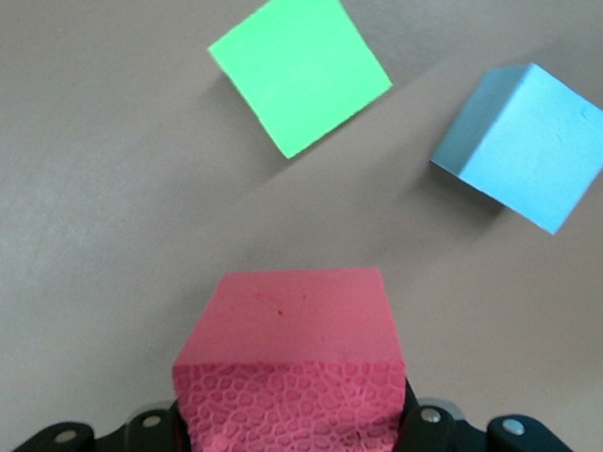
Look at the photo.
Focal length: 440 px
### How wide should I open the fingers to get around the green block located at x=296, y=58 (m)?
0.057

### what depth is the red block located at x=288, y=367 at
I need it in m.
0.105

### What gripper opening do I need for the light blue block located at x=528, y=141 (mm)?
78

